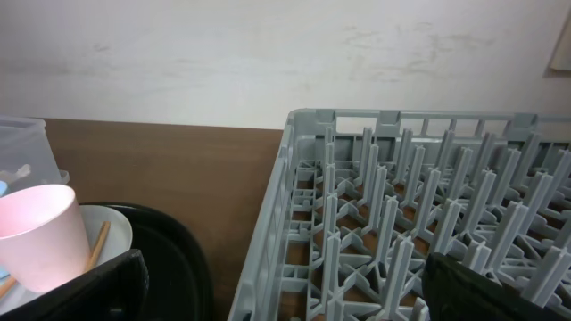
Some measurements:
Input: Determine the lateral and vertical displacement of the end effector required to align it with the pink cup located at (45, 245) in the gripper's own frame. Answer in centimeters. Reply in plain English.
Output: Aligning the claw with the pink cup located at (45, 245) in the tool frame takes 21.5 cm to the left and 10.7 cm down.
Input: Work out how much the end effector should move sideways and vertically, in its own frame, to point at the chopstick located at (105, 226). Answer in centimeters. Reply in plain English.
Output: The in-plane displacement from the gripper axis to the chopstick located at (105, 226) amounts to 21.5 cm to the left and 14.6 cm down.
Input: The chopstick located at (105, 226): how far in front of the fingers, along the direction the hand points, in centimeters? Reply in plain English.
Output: Ignoring sideways offset, the chopstick located at (105, 226) is ahead of the fingertips along the tool axis by 20.8 cm.
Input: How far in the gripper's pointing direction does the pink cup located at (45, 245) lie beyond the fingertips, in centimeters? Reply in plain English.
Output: Only counting the approach direction, the pink cup located at (45, 245) is forward of the fingertip plane by 12.9 cm.
